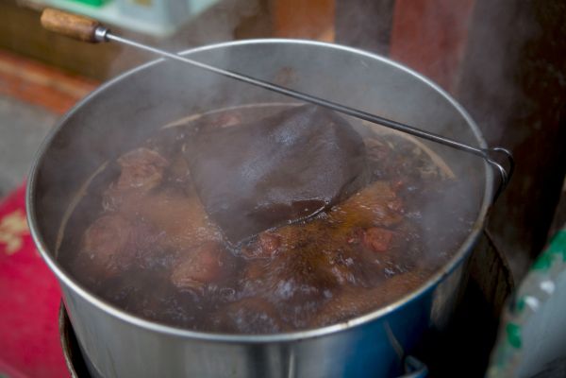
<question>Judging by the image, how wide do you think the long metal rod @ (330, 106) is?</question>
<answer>About 0.2 inches across.</answer>
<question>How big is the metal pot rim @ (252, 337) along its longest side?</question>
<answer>It comes to about 13.8 inches.</answer>
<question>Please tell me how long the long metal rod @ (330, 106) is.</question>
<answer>Approximately 14.8 inches.</answer>
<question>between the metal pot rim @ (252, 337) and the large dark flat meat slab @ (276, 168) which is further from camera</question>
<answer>Looks like the large dark flat meat slab.</answer>
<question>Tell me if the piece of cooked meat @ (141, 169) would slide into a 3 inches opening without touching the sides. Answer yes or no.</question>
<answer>Yes</answer>
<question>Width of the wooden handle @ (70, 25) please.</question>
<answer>My estimate is 0.9 inches.</answer>
